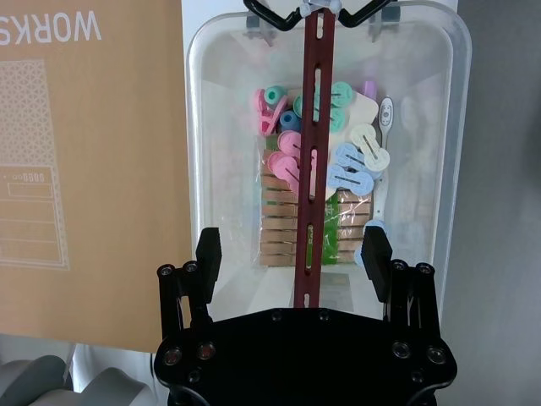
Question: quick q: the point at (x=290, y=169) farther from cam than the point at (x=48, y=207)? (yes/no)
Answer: No.

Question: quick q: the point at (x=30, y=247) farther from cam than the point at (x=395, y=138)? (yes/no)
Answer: Yes.

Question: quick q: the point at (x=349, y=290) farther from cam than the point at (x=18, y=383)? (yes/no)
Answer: No.

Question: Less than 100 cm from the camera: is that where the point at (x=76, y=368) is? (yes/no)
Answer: Yes.

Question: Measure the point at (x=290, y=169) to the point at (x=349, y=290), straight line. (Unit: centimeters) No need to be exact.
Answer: approx 14 cm

